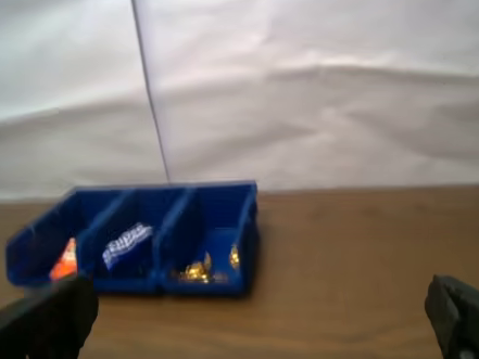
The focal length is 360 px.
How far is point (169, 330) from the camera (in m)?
0.39
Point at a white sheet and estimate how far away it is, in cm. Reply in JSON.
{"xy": [381, 76], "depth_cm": 55.0}
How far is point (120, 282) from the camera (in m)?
0.42
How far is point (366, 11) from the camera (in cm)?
51.7
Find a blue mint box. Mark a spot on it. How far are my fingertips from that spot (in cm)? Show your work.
Where the fingertips would meet: pixel (266, 276), depth ≈ 9.9 cm
Blue mint box: pixel (198, 214), depth ≈ 51.9 cm
Forward = object depth − fingertip depth = 51.9 − 9.9 = 42.0 cm
Right of the fingertips ≈ -9.8 cm
Down from the fingertips ≈ 3.8 cm
Total distance = √(forward² + right² + down²) = √(42.0² + (-9.8)² + 3.8²) = 43.3 cm
